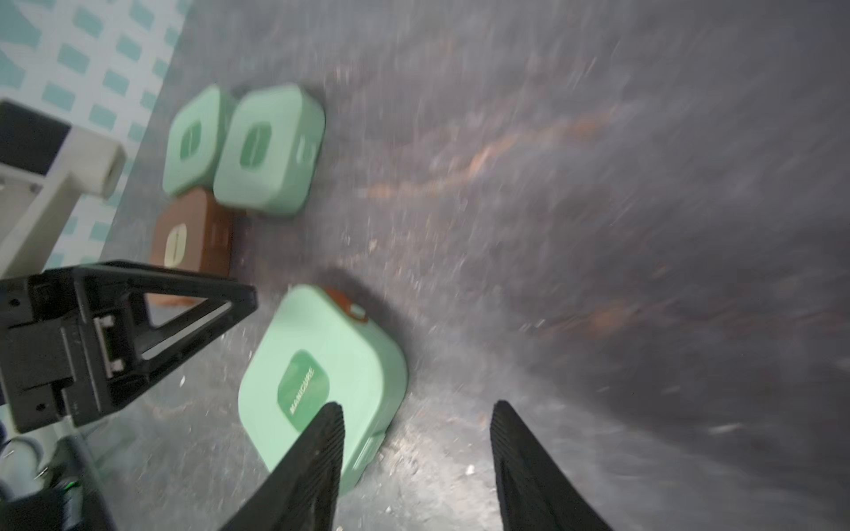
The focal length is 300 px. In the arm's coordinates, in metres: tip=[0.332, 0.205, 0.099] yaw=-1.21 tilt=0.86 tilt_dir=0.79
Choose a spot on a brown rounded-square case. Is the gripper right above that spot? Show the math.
Brown rounded-square case: at (192, 244)
Where the gripper would land: (486, 398)
Offset right in the picture ≈ -0.276 m
Offset up in the picture ≈ 0.118 m
Picture right, in the arm's axes = (cos(yaw), sin(yaw)) = (cos(-1.21), sin(-1.21)) = (0.353, -0.936)
Picture up, in the arm's axes = (-sin(yaw), cos(yaw)) = (0.936, 0.353)
Move = offset right × picture right + offset up × picture up = -0.276 × (0.353, -0.936) + 0.118 × (0.936, 0.353) = (0.013, 0.300) m
Goal = tip + move = (0.332, 0.205) + (0.013, 0.300) = (0.345, 0.505) m
Length of the move = √(0.013² + 0.300²) = 0.300 m
Lined up (within 0.02 m)? 0.300 ≥ 0.02, so no
